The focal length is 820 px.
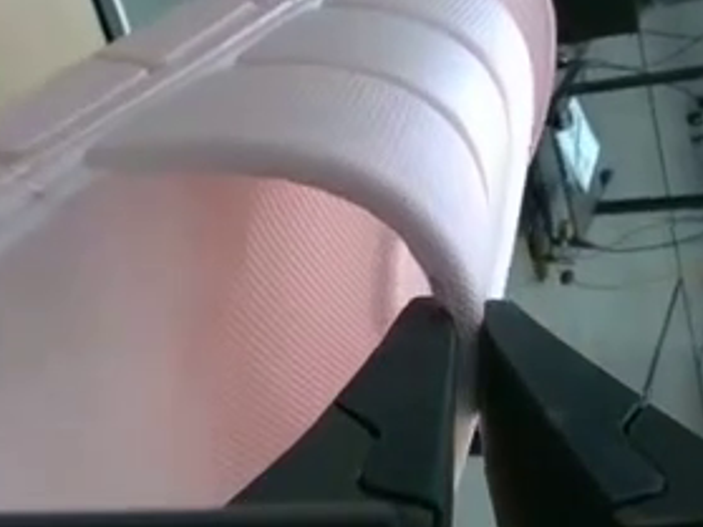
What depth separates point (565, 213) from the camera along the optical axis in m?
2.90

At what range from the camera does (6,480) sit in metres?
0.13

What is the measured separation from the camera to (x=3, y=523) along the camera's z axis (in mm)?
37

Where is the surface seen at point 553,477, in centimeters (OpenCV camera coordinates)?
(1.8, 1.9, 7.5)

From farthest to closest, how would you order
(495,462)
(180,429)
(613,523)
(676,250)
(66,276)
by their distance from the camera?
1. (676,250)
2. (180,429)
3. (66,276)
4. (495,462)
5. (613,523)

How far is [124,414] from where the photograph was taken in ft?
0.47

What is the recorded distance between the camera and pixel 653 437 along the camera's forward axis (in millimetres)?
70

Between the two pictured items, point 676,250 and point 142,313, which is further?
point 676,250

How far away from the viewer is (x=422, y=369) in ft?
0.27

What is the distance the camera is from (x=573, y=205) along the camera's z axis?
2924 millimetres

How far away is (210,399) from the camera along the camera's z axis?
0.15m

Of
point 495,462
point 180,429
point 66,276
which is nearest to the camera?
point 495,462

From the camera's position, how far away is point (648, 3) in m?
2.25

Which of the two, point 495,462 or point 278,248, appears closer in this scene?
point 495,462

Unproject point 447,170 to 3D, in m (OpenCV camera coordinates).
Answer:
(0.012, -0.012, 0.105)

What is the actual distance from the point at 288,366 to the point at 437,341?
74 millimetres

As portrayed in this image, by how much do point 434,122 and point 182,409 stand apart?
0.07m

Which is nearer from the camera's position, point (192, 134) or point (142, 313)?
point (192, 134)

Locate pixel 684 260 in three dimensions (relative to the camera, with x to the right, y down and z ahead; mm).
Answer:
(1735, -13, 4193)

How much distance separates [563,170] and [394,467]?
291.9cm

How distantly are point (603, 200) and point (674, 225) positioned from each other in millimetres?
960

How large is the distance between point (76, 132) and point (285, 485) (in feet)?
0.21

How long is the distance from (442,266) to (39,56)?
0.16 m
